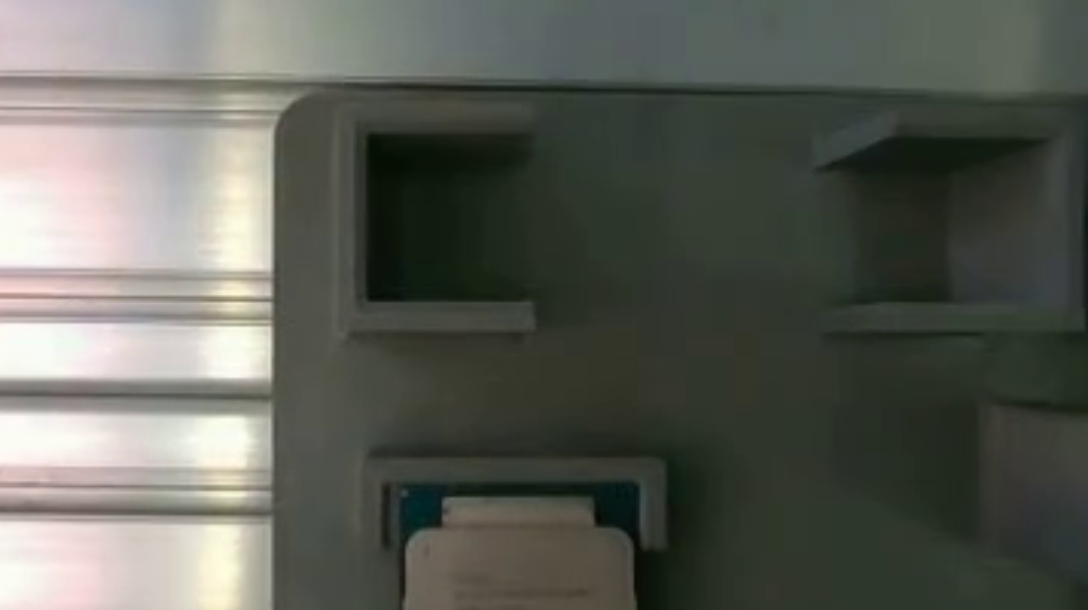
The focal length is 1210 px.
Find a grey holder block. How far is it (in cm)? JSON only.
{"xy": [961, 199], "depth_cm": 23.3}
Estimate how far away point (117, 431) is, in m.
0.244
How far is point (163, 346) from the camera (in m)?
0.244
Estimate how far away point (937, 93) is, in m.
0.246
